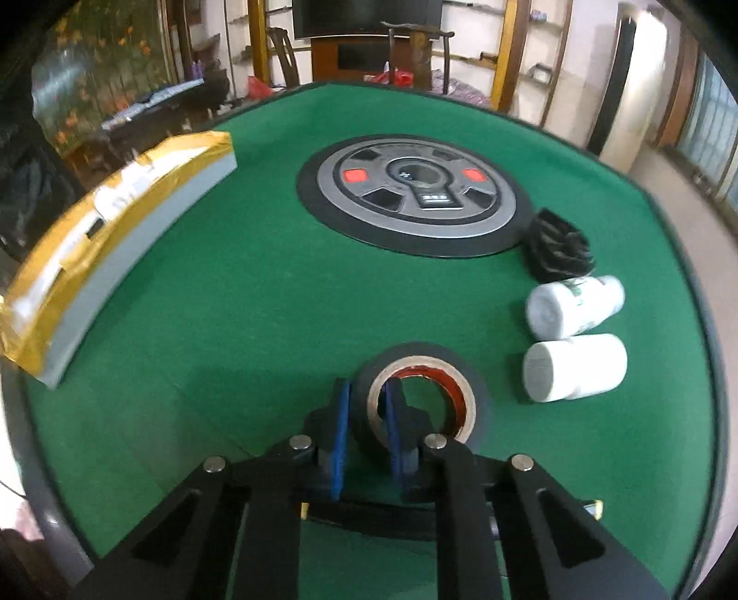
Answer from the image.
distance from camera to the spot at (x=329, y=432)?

8.3 cm.

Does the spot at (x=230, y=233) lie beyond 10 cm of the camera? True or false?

True.

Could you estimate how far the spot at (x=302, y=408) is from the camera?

13.2 cm.

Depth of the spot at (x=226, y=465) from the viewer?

6.5 cm.

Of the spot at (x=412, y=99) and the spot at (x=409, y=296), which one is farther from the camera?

The spot at (x=412, y=99).

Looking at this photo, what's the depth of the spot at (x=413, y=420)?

9.2 cm.

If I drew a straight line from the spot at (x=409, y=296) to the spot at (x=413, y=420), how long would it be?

9.4 cm.

